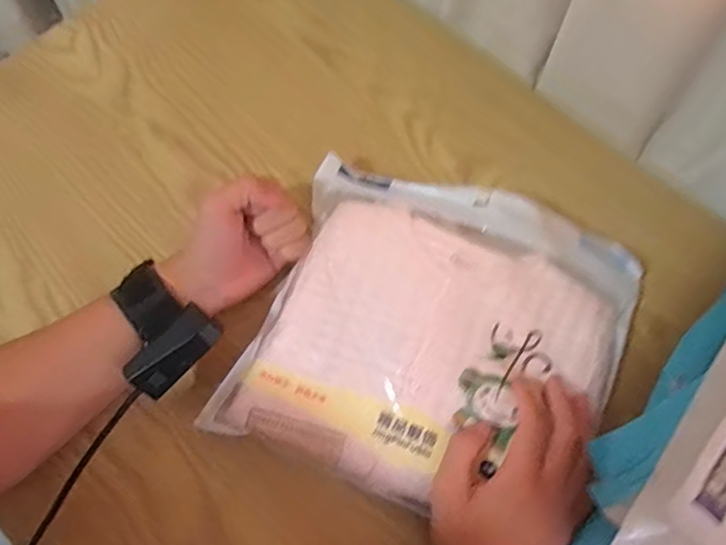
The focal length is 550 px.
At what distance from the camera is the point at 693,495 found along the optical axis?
10.23 inches

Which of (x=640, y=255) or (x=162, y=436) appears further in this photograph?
(x=640, y=255)

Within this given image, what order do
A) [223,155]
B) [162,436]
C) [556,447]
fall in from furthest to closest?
[223,155] > [162,436] > [556,447]

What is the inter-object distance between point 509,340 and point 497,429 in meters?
0.066

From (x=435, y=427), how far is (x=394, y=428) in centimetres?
3.0

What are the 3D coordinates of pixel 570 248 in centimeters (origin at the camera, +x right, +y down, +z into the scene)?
(16.7, -1.9, 44.6)

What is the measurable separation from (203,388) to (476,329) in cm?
22.0

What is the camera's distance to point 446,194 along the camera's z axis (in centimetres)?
46.7

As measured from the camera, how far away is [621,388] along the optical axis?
465 mm

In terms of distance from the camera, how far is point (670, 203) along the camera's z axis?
47.8cm

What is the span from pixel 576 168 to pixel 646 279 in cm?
11.7

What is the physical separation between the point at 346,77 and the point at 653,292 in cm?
35.0

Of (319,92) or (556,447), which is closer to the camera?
(556,447)

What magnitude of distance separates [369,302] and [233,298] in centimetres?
11.3

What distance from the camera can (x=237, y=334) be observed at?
17.94 inches

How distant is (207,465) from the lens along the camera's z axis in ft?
1.387

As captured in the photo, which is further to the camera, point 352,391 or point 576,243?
point 576,243

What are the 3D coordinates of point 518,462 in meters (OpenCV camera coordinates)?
(0.102, 0.125, 0.364)

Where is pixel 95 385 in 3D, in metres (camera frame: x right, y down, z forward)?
(-0.195, 0.082, 0.402)

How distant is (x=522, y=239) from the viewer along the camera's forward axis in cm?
44.6

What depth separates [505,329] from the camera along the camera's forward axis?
418 mm

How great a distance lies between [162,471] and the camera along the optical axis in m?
0.422

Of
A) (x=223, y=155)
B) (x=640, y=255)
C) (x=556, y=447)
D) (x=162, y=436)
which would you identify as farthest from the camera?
(x=223, y=155)
